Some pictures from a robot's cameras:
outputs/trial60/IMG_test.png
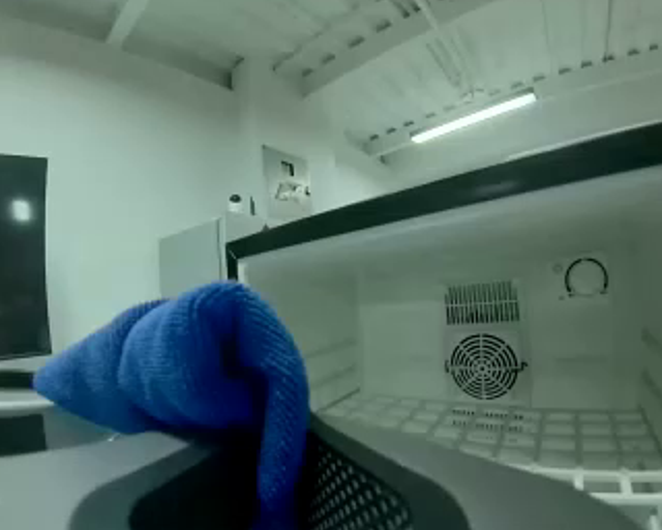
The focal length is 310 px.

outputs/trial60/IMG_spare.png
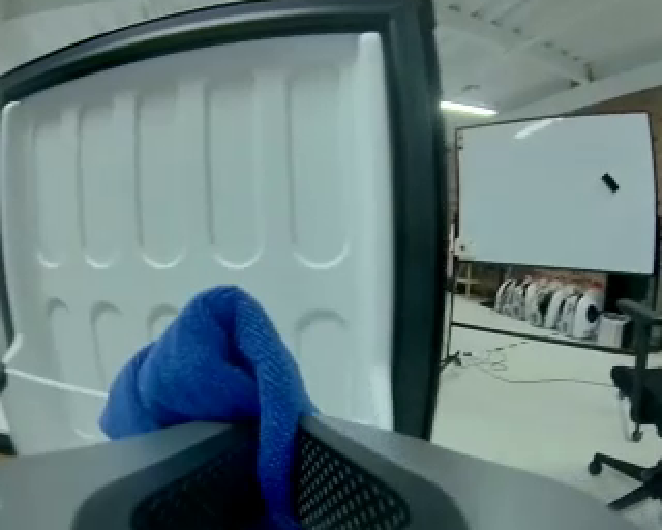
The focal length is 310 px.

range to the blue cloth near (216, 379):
8.9 cm
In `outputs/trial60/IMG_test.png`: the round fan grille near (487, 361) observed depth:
35.8 cm
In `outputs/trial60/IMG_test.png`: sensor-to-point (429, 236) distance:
22.1 cm
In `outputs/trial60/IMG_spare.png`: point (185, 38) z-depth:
18.4 cm
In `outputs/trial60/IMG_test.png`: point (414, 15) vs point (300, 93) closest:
point (414, 15)
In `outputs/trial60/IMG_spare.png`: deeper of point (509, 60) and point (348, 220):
point (509, 60)
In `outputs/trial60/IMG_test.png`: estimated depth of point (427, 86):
277.0 cm
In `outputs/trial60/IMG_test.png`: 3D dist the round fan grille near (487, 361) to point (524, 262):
12.4 cm
